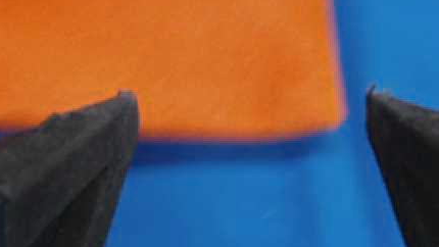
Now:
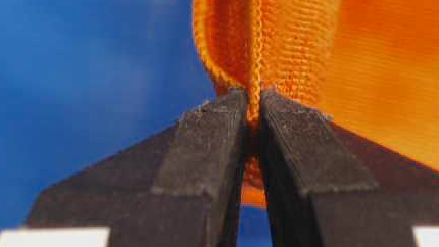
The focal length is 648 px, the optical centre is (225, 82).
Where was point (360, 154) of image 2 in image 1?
on the gripper
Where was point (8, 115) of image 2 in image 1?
out of view
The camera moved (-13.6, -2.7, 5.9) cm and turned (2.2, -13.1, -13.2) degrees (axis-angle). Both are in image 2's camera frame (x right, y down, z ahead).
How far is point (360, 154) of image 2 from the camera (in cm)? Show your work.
In image 1: it moves with the camera, so can't triangulate
Depth ~ 9.6 cm
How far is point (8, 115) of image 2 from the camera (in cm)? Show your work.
In image 1: out of view, so can't triangulate
Depth ~ 24.3 cm
